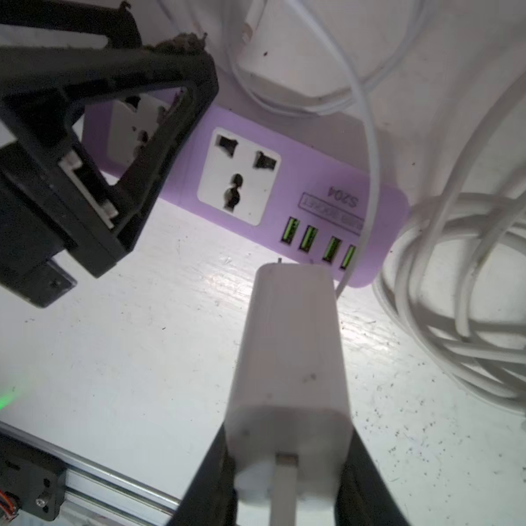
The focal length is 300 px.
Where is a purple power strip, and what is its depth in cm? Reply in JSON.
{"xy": [319, 192], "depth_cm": 13.6}
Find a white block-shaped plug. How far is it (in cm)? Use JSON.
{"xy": [286, 417], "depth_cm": 6.2}
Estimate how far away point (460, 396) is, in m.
0.19
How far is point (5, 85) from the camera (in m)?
0.07
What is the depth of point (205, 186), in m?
0.14
